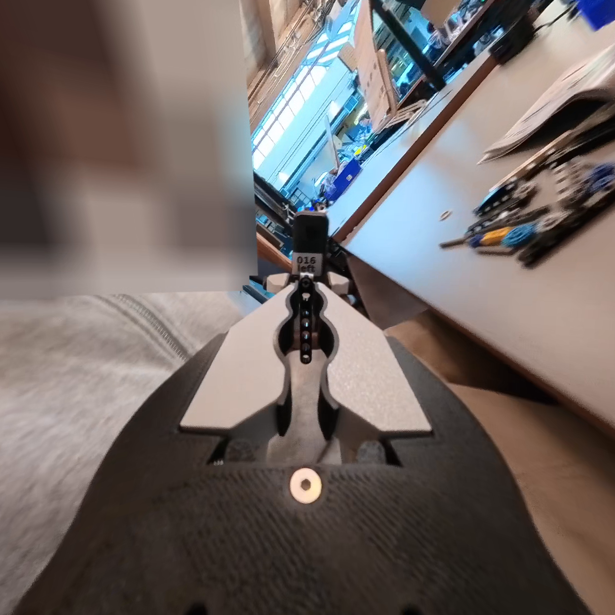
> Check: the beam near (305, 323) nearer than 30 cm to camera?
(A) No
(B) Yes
B
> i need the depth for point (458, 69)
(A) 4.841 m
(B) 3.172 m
B
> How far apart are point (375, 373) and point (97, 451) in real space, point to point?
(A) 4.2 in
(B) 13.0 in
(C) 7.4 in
C
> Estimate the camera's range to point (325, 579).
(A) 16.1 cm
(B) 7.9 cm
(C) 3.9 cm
C
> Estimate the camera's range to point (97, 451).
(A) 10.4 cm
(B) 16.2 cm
B
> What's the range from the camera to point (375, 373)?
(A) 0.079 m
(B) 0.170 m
A
